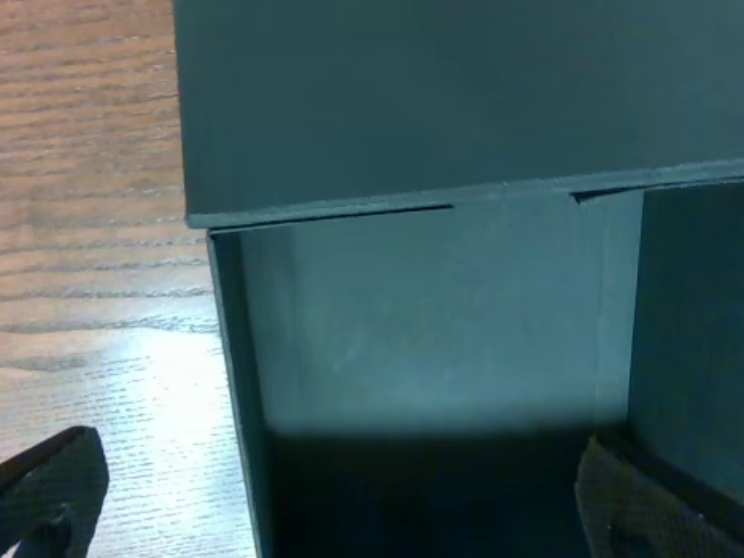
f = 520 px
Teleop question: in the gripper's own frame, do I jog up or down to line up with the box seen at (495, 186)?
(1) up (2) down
1

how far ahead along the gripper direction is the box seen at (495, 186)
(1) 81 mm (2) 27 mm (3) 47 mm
1

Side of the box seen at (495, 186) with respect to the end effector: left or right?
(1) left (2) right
2

